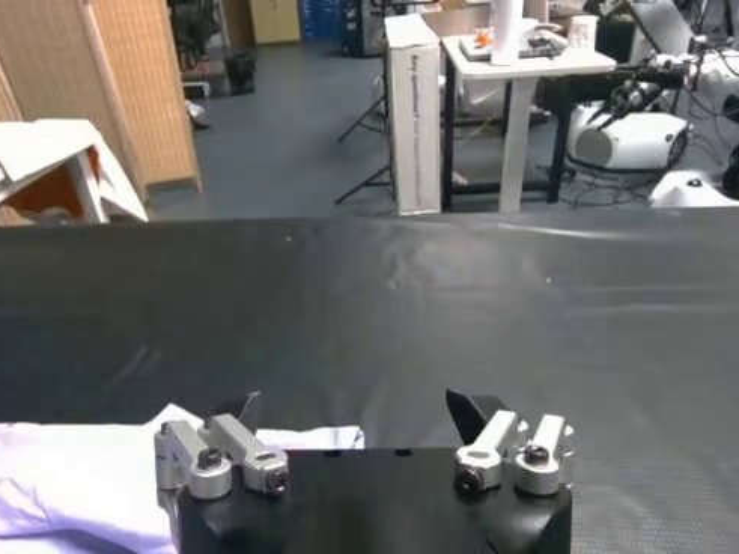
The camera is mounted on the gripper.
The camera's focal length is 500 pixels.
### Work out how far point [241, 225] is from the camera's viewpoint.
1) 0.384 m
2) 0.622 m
2

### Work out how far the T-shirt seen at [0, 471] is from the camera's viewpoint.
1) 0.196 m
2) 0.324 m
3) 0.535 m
2

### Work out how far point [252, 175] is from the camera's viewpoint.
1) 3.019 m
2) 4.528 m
1

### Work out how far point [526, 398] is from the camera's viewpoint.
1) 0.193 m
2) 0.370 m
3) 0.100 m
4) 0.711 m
2

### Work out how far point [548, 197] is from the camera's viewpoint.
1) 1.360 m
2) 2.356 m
2

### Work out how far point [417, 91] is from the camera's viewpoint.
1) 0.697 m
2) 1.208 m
2

